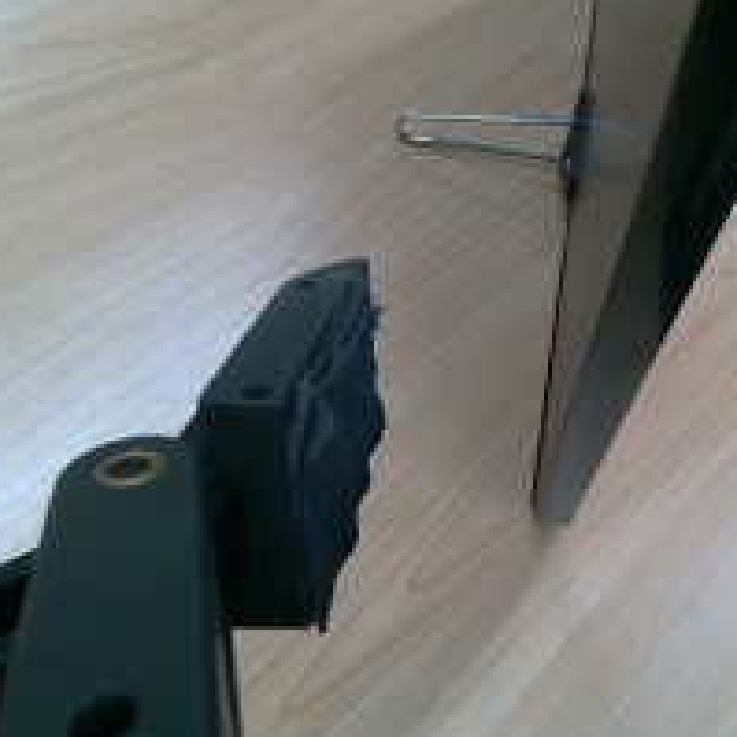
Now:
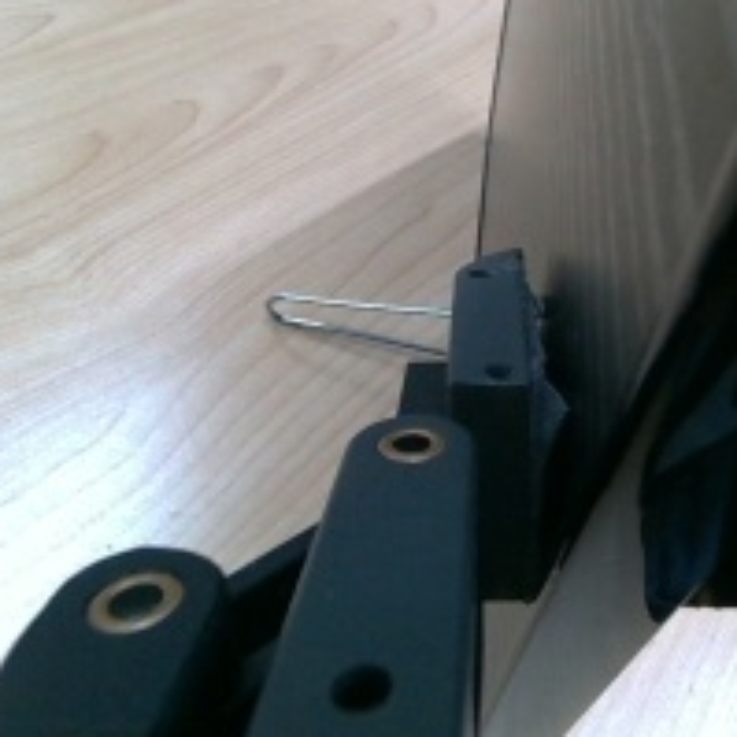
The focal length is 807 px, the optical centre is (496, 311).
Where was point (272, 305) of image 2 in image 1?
[400, 125]
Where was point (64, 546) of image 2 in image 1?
[227, 306]
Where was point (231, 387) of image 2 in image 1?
[362, 193]
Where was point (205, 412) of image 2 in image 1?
[340, 212]
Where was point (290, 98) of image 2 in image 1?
out of view
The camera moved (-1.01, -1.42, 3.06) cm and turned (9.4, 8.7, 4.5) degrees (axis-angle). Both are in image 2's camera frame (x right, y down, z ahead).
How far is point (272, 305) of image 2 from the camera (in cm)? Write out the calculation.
Match in image 1: (400, 125)
Lens distortion: small
Without the rotation = (400, 125) rotated by (-9.4, -8.7, -4.5) degrees = (267, 270)
Disparity in y = 270 - 305 = -35 px
Pixels from centre = 270 - 311 = -41 px
Depth = (focal length × move down - pixels from centre × move ahead) / disparity = (807 × (-1.42) - (-41) × 3.06) / (-35) = (-1145.94 - (-125.46)) / (-35) = -1020.48 / (-35) = 29.2 cm
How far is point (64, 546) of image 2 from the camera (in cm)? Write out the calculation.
Match in image 1: (227, 306)
Lens distortion: small
Without the rotation = (227, 306) rotated by (-9.4, -8.7, -4.5) degrees = (83, 472)
Disparity in y = 472 - 546 = -74 px
Pixels from centre = 472 - 311 = 161 px
Depth = (focal length × move down - pixels from centre × move ahead) / disparity = (807 × (-1.42) - 161 × 3.06) / (-74) = (-1145.94 - 492.66) / (-74) = -1638.6 / (-74) = 22.1 cm
